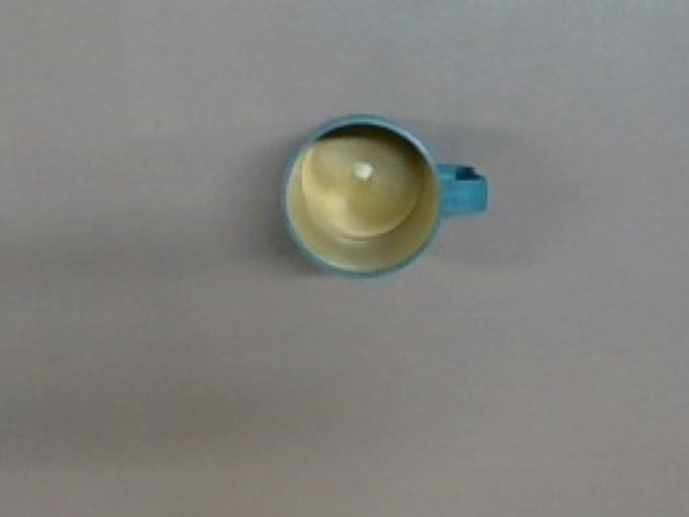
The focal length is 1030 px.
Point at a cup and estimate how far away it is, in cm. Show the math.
Location: (364, 194)
Endpoints: (296, 243), (428, 150)
Span in the image = √((428 - 296)² + (243 - 150)²) = 161 px
Physical span ≈ 9.2 cm
Distance from the camera = focal length × physical span / span in the image = 1030 × 9.2 / 161 = 58.9 cm
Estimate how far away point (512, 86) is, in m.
0.60
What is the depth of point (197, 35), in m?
0.59
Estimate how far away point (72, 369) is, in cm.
64.5
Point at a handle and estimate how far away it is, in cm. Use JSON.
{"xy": [459, 181], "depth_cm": 57.9}
